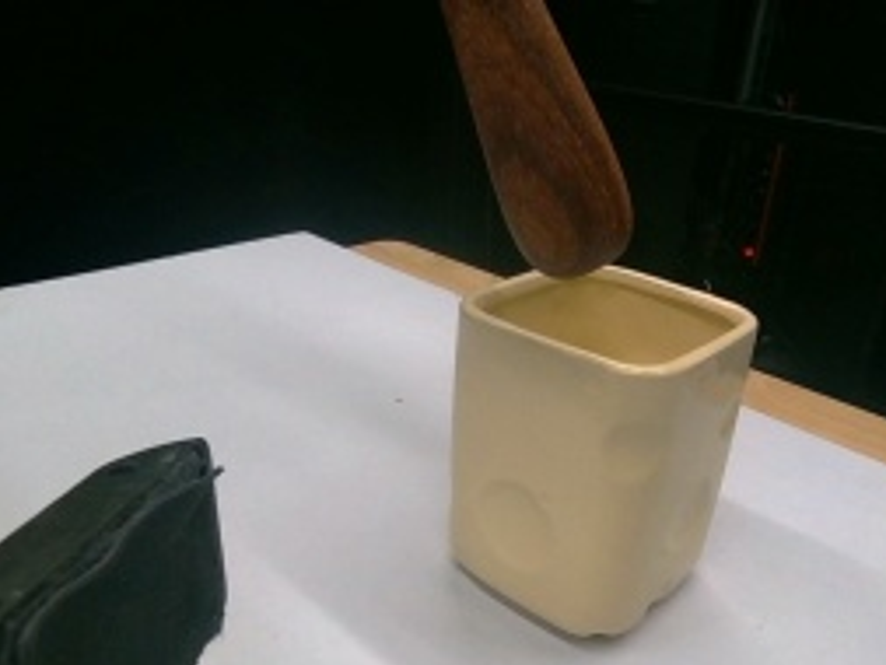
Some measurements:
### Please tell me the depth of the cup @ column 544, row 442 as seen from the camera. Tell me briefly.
23.5 centimeters or so.

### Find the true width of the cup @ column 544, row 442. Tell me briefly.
Close to 9.5 centimeters.

